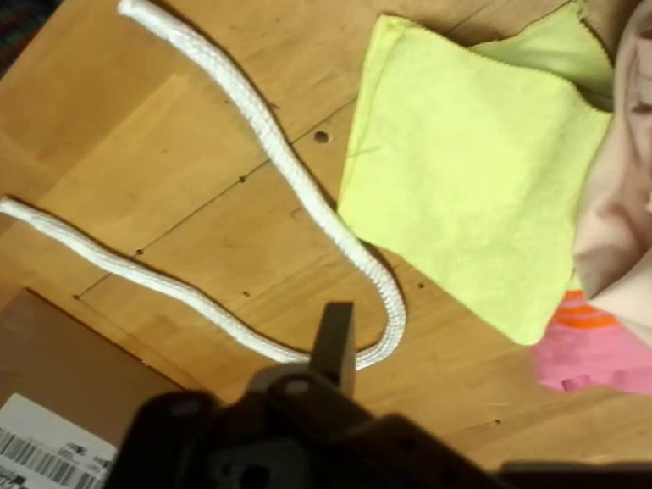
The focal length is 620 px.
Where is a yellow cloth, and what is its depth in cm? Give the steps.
Location: (476, 133)
Opposite edges: (353, 125), (582, 182)
Span in the image = sqrt((582 - 353)^2 + (182 - 125)^2) = 236 px
Actual span: about 13.8 cm
Depth = focal length * actual span / span in the image = 620 * 13.8 / 236 = 36.3 cm
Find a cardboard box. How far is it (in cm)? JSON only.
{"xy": [40, 366], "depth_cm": 52.0}
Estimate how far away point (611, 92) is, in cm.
31.8
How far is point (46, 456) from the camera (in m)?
0.489
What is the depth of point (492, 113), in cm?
32.2
